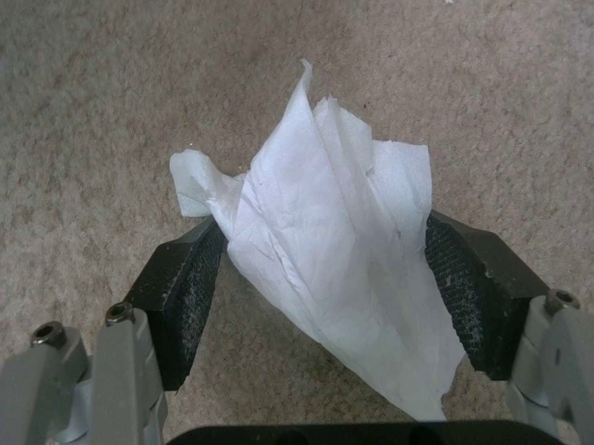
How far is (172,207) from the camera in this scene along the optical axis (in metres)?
0.144

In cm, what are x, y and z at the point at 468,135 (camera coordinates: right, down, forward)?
(8.5, -3.3, 14.8)

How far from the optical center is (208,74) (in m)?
0.145

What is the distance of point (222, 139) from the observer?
14.7cm

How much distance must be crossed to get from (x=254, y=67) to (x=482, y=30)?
114 millimetres

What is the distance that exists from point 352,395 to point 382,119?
0.103 m

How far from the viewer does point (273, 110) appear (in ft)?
0.482

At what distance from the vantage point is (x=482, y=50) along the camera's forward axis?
0.148 m

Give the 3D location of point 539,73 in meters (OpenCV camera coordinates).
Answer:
(0.119, -0.055, 0.146)

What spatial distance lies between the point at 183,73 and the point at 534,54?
172mm

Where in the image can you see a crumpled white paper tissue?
(334, 246)

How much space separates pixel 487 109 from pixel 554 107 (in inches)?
1.23

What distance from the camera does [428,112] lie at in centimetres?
14.9

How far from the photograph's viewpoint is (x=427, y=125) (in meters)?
0.149

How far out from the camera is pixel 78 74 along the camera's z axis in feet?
0.467
